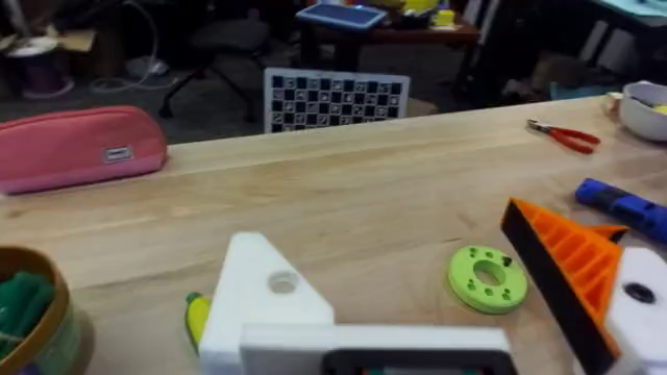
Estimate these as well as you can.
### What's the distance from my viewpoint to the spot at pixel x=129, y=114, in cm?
54.3

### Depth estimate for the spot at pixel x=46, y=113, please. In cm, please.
241.5

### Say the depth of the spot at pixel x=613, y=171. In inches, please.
26.2

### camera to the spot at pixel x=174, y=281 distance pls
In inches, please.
17.4

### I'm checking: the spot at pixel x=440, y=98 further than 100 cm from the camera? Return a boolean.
True

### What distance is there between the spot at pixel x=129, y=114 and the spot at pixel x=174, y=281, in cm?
26.1

